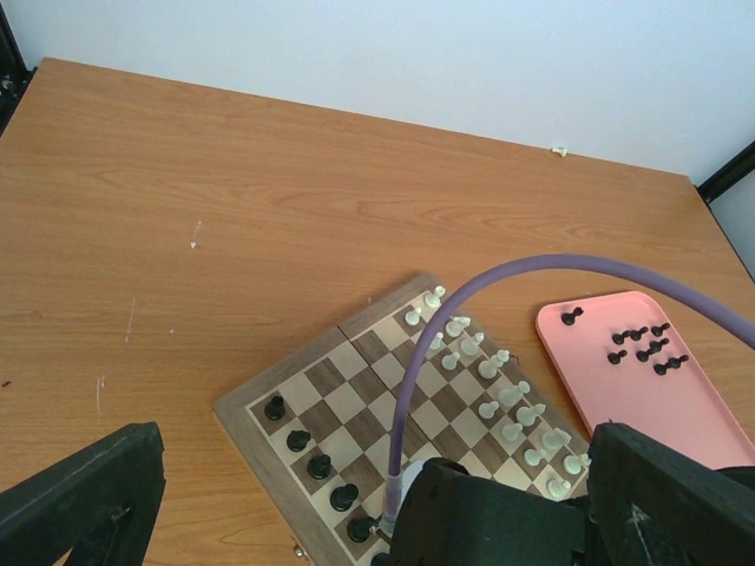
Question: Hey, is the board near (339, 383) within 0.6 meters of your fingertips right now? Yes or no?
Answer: Yes

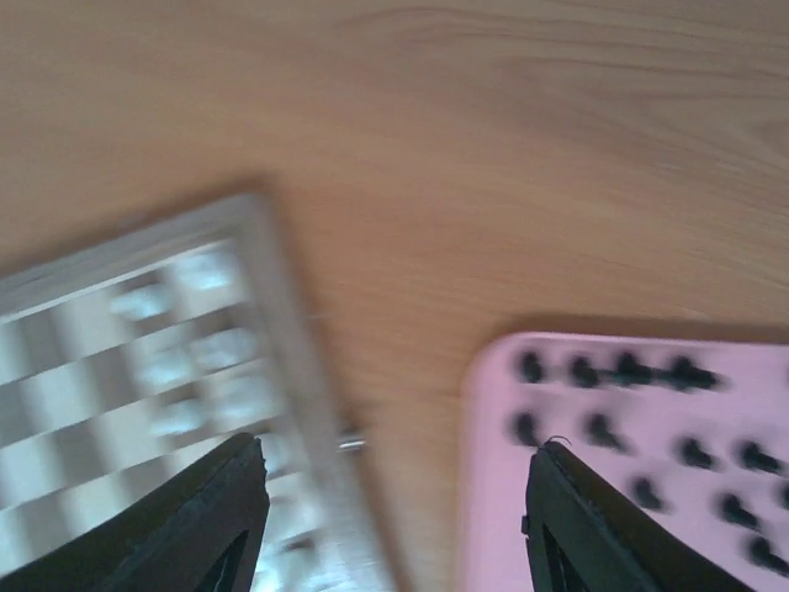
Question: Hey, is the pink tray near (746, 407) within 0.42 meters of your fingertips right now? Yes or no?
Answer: Yes

